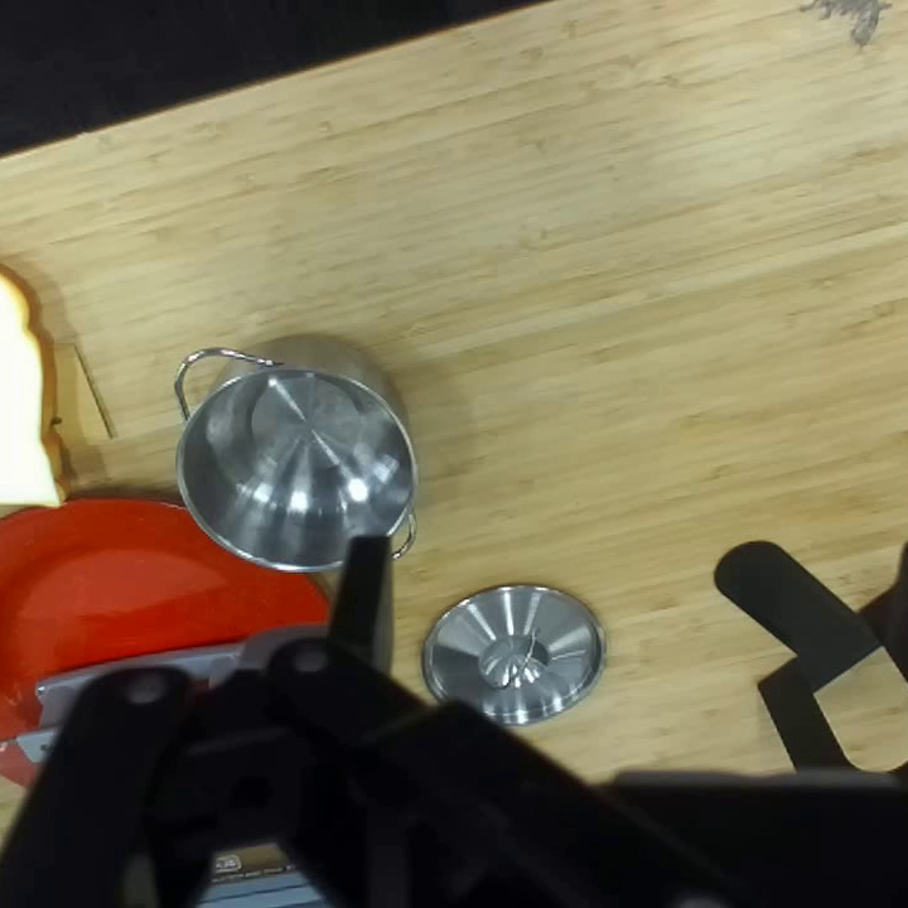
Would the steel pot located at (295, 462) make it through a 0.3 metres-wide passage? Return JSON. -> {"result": true}
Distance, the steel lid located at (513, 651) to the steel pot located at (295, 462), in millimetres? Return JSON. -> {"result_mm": 199}
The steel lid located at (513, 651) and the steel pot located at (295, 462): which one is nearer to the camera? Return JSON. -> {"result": "steel pot"}
